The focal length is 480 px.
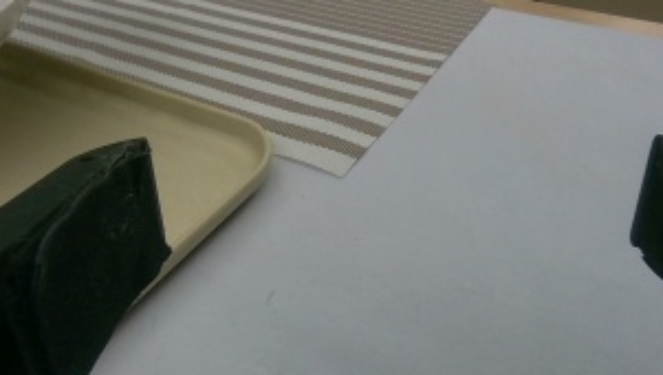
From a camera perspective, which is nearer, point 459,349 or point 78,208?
point 78,208

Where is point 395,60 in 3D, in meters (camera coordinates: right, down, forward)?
(0.043, -0.085, 0.317)

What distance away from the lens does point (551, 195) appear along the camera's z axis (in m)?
0.21

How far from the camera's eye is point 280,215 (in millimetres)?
207

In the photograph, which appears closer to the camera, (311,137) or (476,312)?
(476,312)

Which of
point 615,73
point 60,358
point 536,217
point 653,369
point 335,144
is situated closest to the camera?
point 60,358

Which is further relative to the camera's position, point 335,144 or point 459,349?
point 335,144

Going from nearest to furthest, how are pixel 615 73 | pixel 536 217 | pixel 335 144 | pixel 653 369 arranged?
pixel 653 369 → pixel 536 217 → pixel 335 144 → pixel 615 73

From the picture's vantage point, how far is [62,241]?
0.07 meters

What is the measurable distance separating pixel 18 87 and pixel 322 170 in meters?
0.19

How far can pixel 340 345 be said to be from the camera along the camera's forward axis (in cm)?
16.0

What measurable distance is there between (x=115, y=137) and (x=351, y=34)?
18.6 cm

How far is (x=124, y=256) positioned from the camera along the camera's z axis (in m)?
0.08

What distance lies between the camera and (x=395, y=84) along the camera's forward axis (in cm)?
29.1

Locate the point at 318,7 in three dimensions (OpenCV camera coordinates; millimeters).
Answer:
(-11, -151, 396)

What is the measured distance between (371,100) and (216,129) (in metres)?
0.09

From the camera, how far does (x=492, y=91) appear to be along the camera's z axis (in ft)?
0.93

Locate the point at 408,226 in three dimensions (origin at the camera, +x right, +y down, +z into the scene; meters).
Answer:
(0.032, 0.016, 0.200)

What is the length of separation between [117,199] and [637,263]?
0.18 metres

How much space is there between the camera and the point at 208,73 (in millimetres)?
305

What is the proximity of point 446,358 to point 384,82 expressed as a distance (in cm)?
18.4

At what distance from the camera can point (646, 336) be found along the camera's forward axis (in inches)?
6.10

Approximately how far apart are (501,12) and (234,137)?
0.27 metres
